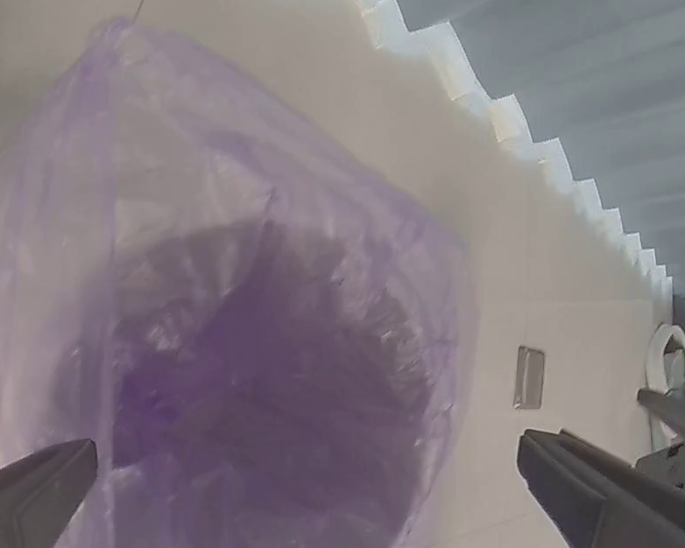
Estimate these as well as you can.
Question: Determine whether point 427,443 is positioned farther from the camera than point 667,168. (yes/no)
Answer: No

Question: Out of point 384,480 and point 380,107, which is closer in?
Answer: point 384,480

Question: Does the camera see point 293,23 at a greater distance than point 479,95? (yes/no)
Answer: No

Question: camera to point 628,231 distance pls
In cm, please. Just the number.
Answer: 122.2

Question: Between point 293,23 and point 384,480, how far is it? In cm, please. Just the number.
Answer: 52.9

